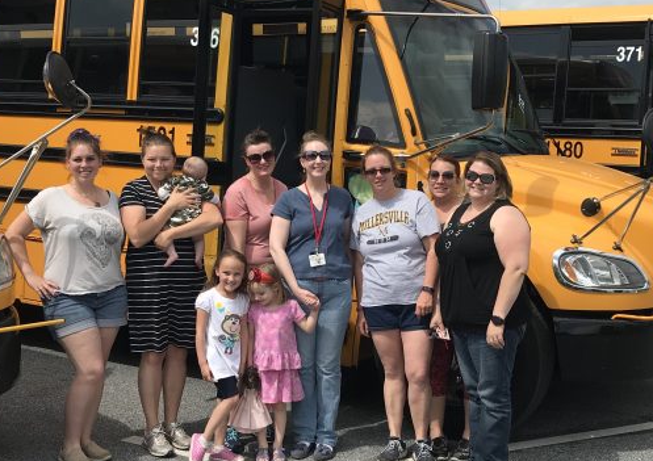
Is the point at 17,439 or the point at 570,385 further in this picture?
the point at 570,385

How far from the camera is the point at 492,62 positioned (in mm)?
5472

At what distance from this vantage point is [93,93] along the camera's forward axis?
7099 mm

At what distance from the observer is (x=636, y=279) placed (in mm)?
5361

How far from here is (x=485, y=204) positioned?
15.8ft

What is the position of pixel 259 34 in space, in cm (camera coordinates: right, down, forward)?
(-45, -131, 666)

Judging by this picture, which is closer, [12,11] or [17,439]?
[17,439]

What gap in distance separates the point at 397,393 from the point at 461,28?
2.38 m

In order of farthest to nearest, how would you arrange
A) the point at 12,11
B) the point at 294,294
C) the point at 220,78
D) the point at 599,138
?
the point at 599,138, the point at 12,11, the point at 220,78, the point at 294,294

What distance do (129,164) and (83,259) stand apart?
2.13 metres

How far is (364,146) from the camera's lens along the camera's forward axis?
5.83 meters

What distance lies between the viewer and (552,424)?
5.95 m

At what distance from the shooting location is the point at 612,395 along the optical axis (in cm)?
664

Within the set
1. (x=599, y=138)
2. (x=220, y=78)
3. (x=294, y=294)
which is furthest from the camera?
(x=599, y=138)

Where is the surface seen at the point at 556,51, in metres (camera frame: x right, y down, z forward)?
(2.34, -1.82, 10.10)

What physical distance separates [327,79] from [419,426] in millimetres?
2144

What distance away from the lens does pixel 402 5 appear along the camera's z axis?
238 inches

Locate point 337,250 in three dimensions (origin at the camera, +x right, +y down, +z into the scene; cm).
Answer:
(5, 10, 513)

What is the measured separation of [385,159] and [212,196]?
0.98m

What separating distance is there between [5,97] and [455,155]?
367 cm

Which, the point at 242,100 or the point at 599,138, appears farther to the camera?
the point at 599,138

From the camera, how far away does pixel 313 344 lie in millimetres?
5197

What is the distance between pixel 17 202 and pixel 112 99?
116cm
